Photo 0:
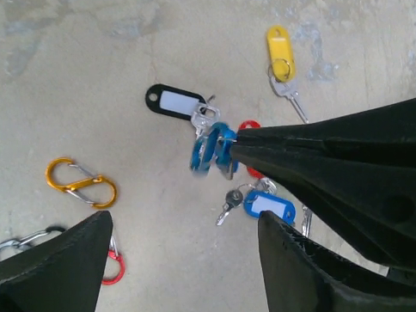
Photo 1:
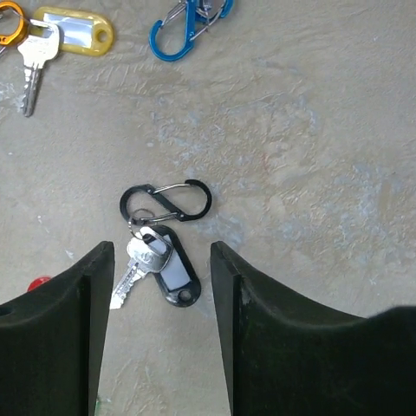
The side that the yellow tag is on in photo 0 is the right.
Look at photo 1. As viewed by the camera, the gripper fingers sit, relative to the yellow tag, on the right.
